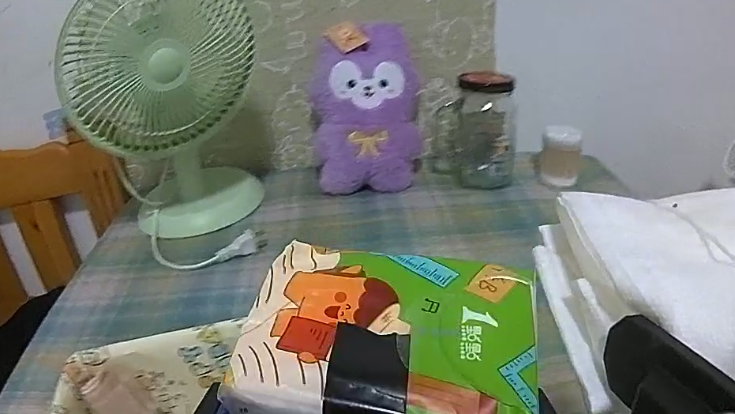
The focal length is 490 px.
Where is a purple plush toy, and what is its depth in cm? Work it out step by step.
Position in the image: (365, 92)
Edge pixels: (316, 111), (416, 105)
Apparent size = sqrt((416 - 316)^2 + (111 - 105)^2) = 100 px
True size ≈ 12.6 cm
Depth = focal length * true size / apparent size = 490 * 12.6 / 100 = 61.7 cm
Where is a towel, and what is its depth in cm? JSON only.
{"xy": [712, 266], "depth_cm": 9.7}
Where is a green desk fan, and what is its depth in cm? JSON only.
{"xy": [155, 53], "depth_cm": 39.6}
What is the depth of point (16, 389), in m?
0.34
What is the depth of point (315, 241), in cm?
52.0
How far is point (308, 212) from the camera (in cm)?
58.2
